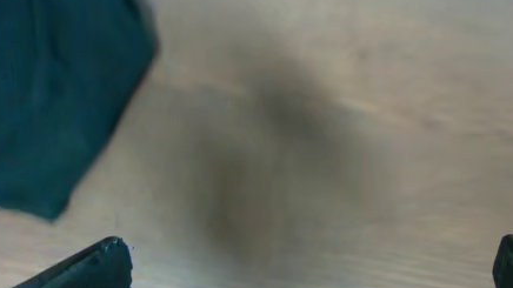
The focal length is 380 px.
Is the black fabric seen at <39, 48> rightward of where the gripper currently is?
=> No.
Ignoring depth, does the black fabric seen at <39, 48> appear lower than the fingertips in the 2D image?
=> No.
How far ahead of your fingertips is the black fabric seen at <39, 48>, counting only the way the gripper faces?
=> 22.4 cm from the fingertips.
